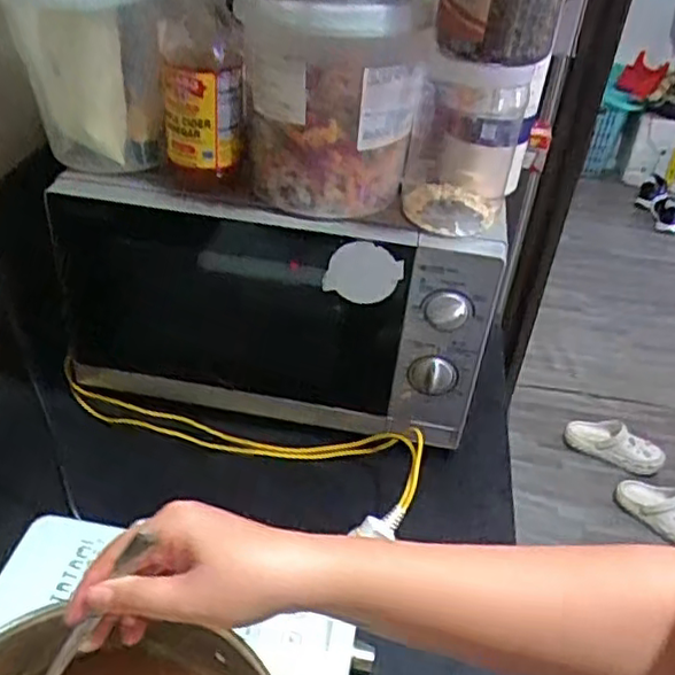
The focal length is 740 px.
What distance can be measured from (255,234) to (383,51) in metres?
0.20

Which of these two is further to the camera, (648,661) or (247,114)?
(247,114)

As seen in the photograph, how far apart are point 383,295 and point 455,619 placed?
357 millimetres

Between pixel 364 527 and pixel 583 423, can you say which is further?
pixel 583 423

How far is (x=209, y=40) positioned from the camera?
649 mm

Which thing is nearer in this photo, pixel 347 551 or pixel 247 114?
pixel 347 551

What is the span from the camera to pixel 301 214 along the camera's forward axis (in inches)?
26.33

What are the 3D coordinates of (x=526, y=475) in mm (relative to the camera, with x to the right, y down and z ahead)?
(486, 357, 1901)

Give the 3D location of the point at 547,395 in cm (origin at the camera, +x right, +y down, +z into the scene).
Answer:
(60.4, 16.8, 214.3)

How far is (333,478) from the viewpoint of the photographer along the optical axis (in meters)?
0.78

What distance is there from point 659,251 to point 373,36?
7.629 ft

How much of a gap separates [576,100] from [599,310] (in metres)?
1.68

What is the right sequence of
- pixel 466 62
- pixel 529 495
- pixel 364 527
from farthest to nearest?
1. pixel 529 495
2. pixel 364 527
3. pixel 466 62

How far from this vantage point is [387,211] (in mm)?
694

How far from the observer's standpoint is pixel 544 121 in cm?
79.1

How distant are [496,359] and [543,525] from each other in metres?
0.94

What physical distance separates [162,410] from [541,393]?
1.55 m

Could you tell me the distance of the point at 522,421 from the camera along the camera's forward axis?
6.839 feet

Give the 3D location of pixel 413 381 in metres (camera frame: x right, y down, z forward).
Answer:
(0.076, 0.045, 0.739)

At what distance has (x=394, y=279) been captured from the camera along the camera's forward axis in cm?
67.2

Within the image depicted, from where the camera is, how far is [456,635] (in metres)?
0.39

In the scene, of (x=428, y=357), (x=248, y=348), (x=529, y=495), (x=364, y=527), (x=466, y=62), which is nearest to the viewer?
(x=466, y=62)

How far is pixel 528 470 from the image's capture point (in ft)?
6.28
